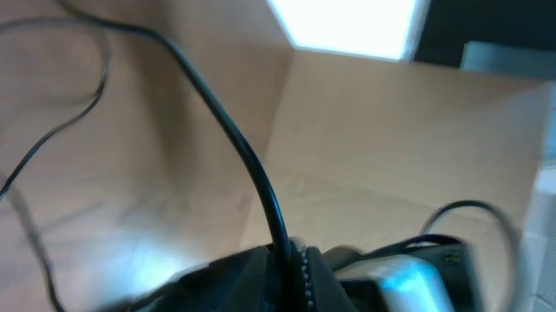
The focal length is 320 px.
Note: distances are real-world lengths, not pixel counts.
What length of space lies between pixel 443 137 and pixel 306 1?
54.1cm

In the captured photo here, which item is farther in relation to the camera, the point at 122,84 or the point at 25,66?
the point at 122,84

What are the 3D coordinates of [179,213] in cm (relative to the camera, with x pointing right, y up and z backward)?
(-21.0, -12.4, -67.6)

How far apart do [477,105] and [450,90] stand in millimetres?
85

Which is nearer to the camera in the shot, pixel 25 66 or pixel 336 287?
pixel 336 287

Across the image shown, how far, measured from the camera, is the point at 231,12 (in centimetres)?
66.4

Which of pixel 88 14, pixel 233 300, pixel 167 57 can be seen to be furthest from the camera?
pixel 167 57

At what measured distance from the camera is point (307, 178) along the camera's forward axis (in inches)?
39.91

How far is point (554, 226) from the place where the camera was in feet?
9.46

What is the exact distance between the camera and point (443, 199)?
0.88m

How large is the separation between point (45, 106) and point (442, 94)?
3.059ft

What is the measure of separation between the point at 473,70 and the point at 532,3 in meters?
0.26

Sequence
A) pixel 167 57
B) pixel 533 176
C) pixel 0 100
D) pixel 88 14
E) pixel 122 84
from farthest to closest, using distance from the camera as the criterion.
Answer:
pixel 533 176, pixel 167 57, pixel 122 84, pixel 88 14, pixel 0 100

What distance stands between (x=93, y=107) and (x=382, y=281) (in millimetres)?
429

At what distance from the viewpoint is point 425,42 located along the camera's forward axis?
2.900ft

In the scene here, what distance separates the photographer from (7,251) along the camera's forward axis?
0.37 m

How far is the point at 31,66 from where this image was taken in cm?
33.9

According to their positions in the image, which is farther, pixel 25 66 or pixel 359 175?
pixel 359 175

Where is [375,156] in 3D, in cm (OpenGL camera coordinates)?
(29.9, -0.3, -95.2)

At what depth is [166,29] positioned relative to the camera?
50.6cm

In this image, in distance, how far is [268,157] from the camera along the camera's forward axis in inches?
41.77

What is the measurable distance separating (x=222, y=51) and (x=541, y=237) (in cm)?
364.3

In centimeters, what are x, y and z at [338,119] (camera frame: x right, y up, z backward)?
(19.5, 11.7, -99.9)
